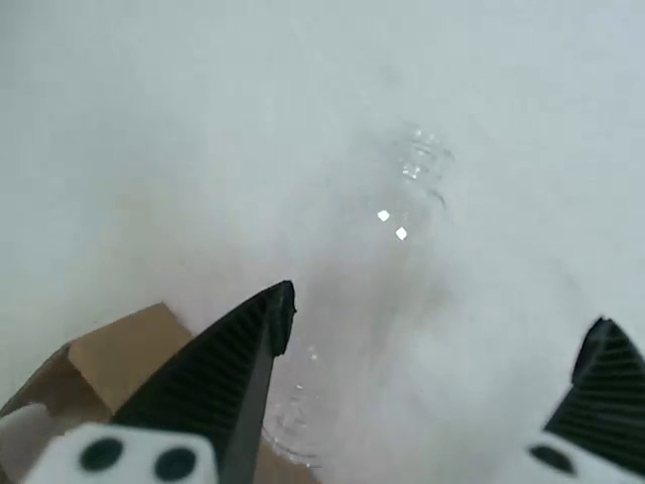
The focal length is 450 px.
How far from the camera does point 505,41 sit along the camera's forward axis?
0.172m

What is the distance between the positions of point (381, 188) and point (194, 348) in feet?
0.362

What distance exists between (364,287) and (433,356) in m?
0.040

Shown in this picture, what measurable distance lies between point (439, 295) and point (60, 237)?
7.34 inches

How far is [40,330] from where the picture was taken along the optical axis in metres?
0.239

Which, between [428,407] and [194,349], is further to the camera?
[428,407]

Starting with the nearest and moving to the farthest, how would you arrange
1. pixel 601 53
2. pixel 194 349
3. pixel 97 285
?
pixel 194 349, pixel 601 53, pixel 97 285

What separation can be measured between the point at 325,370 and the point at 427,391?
0.148 ft

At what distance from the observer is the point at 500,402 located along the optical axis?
0.185m

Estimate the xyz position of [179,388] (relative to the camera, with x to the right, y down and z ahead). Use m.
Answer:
(-0.030, 0.029, 0.090)

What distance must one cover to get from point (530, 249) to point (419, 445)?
0.310ft

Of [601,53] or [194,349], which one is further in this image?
[601,53]

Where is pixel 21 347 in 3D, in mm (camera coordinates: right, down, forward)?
(-165, 56, 244)

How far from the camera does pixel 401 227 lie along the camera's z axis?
7.35 inches

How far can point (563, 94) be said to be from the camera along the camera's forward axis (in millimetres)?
169

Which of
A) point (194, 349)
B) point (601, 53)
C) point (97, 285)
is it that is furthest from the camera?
point (97, 285)

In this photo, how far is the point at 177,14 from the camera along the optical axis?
0.202 m

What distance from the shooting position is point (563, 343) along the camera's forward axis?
0.175 m

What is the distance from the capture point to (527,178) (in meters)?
0.175

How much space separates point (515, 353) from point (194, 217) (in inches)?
5.92

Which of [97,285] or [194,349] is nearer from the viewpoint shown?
[194,349]

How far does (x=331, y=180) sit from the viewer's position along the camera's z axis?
193 mm

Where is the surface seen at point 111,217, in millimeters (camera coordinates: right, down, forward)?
(-106, -12, 221)
